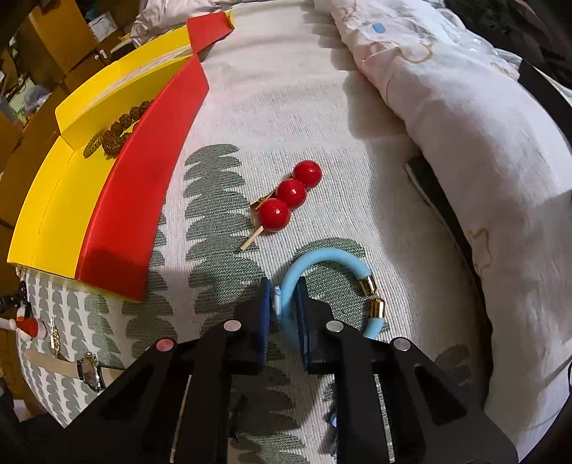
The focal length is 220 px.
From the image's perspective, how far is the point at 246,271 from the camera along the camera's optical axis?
128 millimetres

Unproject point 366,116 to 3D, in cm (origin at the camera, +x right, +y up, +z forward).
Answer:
(7.6, 10.3, 17.2)

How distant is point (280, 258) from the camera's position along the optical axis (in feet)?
0.426

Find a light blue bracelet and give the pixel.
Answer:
[321, 257]

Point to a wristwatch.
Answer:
(85, 368)

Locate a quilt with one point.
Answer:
(464, 125)

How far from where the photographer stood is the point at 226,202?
147 millimetres

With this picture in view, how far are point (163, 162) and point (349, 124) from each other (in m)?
0.158

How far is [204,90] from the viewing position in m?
0.211

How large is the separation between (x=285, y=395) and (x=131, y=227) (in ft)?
0.442

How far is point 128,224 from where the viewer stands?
0.367 feet

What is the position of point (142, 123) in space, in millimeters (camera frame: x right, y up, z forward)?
(-97, 74, 119)

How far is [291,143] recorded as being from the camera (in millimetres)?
167

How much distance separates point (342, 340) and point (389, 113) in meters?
0.195

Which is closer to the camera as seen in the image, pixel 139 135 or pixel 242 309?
pixel 242 309

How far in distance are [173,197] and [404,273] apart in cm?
17.1

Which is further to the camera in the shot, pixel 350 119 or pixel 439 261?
pixel 350 119

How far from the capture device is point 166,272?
0.130 m

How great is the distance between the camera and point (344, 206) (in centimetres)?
14.5

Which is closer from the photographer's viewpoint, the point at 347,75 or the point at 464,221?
the point at 464,221
